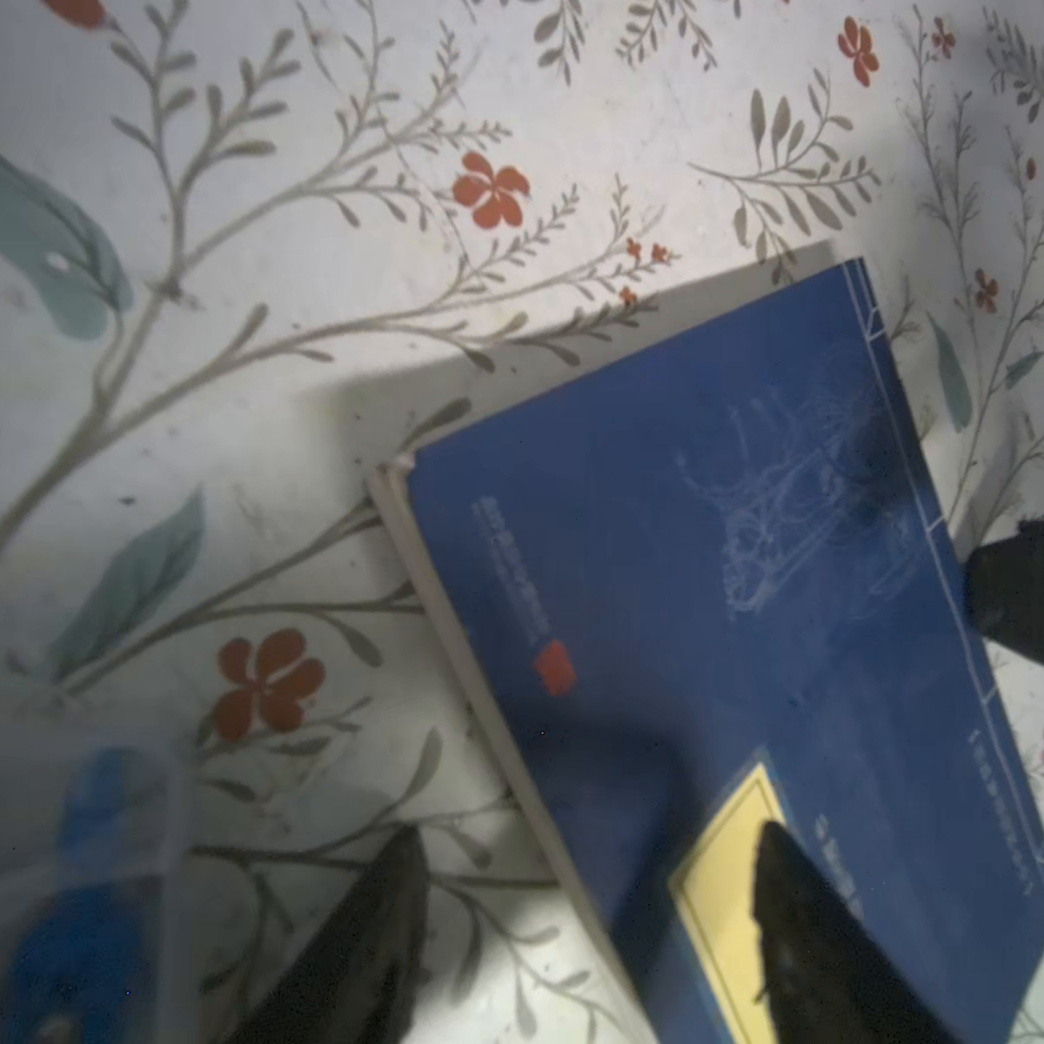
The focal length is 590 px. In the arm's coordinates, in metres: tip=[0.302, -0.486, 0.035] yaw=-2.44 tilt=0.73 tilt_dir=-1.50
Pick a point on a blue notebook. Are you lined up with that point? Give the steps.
Blue notebook: at (673, 541)
Where the gripper would land if lowered straight down: (578, 860)
Offset right in the picture ≈ 0.020 m
Offset up in the picture ≈ 0.049 m
Picture right, in the arm's axes = (cos(yaw), sin(yaw)) = (cos(-2.44), sin(-2.44)) = (-0.764, -0.645)
Picture up, in the arm's axes = (-sin(yaw), cos(yaw)) = (0.645, -0.764)
Move = offset right · picture right + offset up · picture up = 0.020 · (-0.764, -0.645) + 0.049 · (0.645, -0.764) = (0.016, -0.050) m
New position = tip + move = (0.302, -0.486) + (0.016, -0.050) = (0.318, -0.536) m
Distance to move = √(0.016² + (-0.050)²) = 0.052 m
Lined up (within 0.02 m)? 0.052 ≥ 0.02, so no
